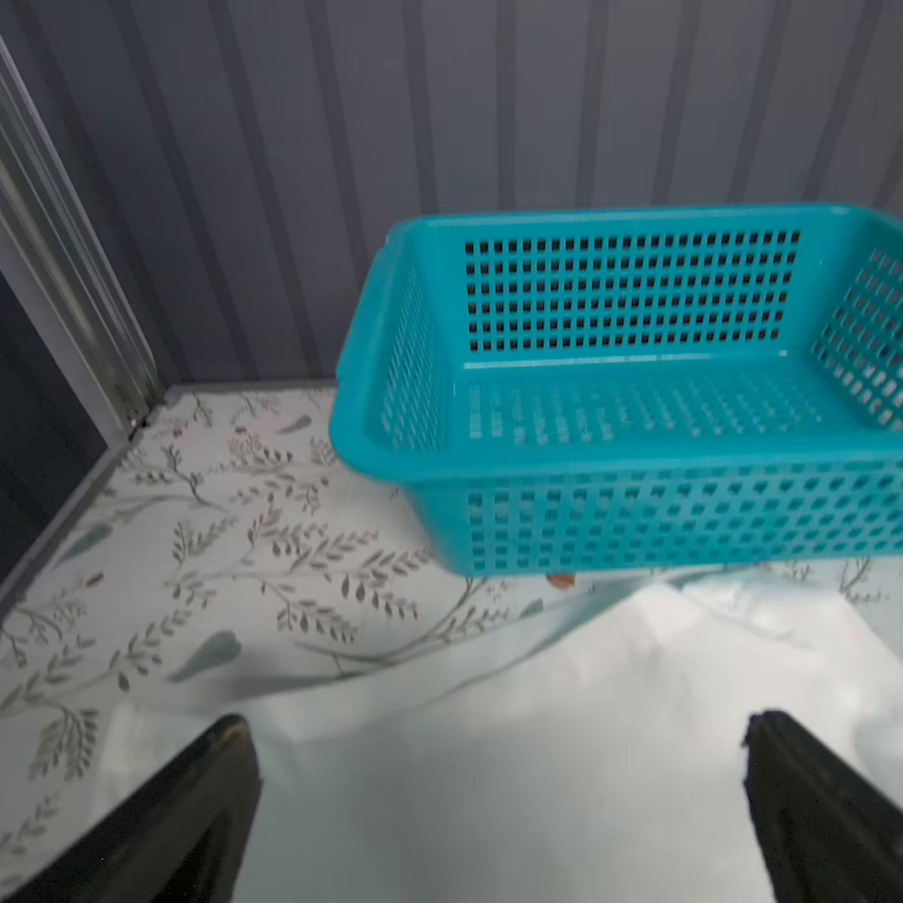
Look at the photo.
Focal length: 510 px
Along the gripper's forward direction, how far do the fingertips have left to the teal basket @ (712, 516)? 12.6 centimeters from the fingertips.
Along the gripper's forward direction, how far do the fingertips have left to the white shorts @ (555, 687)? 9.1 centimeters from the fingertips.
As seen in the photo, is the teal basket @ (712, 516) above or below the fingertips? The teal basket @ (712, 516) appears above the fingertips in the photo.
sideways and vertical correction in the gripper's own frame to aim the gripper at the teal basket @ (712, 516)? To line the gripper up with the teal basket @ (712, 516) in its own frame, it should move 9.6 centimeters right and 3.9 centimeters down.
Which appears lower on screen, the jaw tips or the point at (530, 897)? The point at (530, 897) is lower in the photo.
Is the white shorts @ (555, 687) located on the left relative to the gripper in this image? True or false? false
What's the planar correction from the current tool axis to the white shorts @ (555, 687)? The alignment correction needed for the white shorts @ (555, 687) in the gripper's own frame is 2.6 centimeters right and 9.9 centimeters down.
